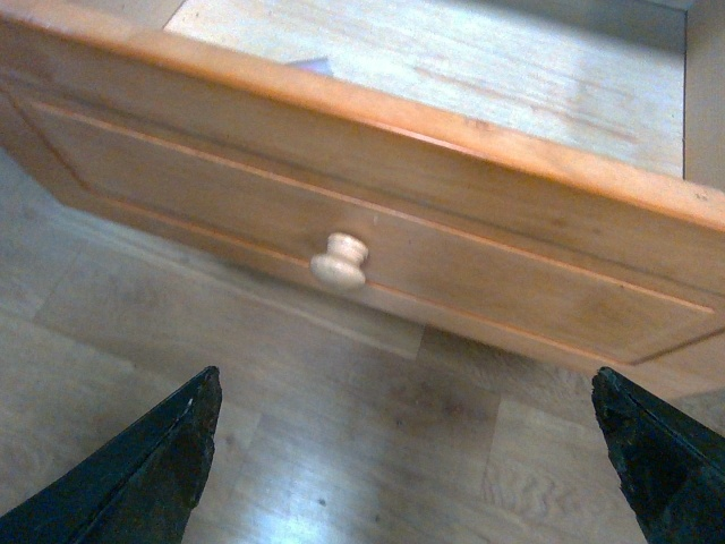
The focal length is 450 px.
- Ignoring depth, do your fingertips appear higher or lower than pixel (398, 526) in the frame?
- Higher.
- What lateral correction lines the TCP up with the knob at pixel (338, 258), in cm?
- 1.9 centimetres left.
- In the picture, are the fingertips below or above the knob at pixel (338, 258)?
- Below.
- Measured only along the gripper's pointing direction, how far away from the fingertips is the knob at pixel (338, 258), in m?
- 0.092 metres.
